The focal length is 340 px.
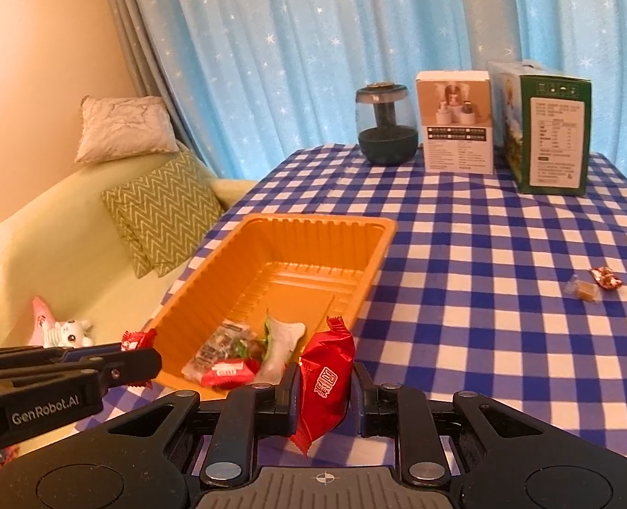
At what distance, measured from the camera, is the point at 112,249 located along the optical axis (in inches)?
48.61

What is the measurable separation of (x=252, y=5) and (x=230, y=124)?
0.53m

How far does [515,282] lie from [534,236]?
104mm

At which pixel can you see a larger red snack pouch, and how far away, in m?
(328, 380), 0.128 m

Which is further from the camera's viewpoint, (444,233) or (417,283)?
(444,233)

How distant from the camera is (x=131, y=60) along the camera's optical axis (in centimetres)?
133.9

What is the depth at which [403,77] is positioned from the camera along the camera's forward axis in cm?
83.0

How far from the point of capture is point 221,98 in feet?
4.14

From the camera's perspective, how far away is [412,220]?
499 millimetres

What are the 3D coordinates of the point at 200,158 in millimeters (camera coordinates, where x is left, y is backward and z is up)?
(528, -1530, 457)

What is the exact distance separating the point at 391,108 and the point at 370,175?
0.15 meters

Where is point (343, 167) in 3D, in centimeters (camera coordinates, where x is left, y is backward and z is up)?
(-6.3, -72.7, 18.7)

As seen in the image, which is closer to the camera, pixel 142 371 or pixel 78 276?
pixel 142 371

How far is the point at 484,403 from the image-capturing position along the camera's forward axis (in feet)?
0.25

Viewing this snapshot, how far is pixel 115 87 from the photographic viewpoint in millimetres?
1365

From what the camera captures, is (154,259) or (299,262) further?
(154,259)

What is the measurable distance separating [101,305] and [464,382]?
4.239 ft

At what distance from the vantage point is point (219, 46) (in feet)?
3.65
